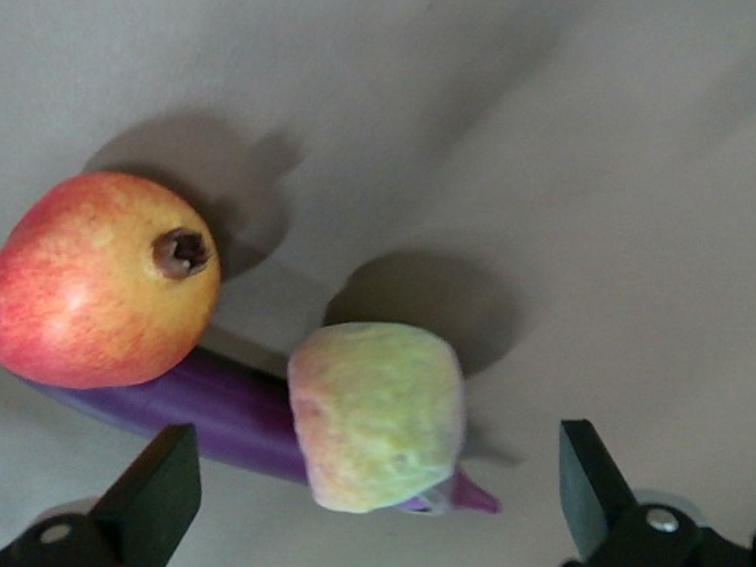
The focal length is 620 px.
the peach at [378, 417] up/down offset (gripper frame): Down 2 cm.
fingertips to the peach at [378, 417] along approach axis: 6 cm.
